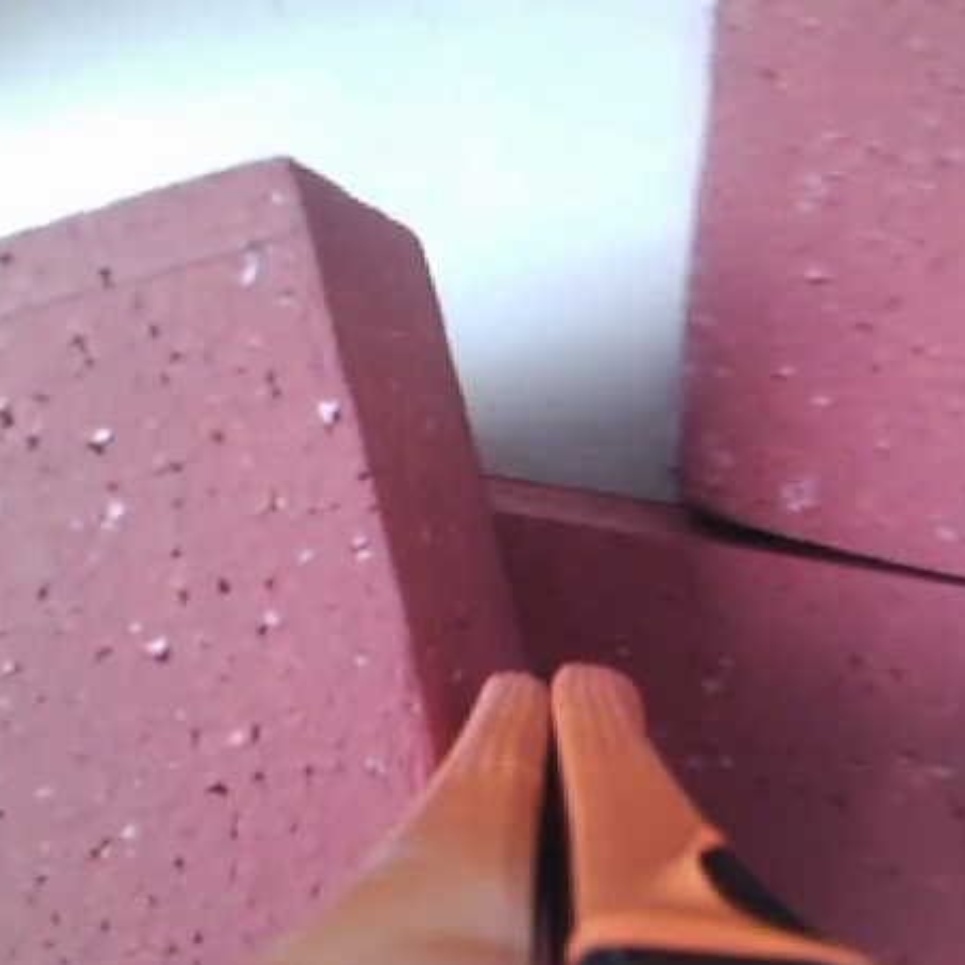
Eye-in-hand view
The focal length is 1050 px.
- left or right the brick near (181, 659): Left
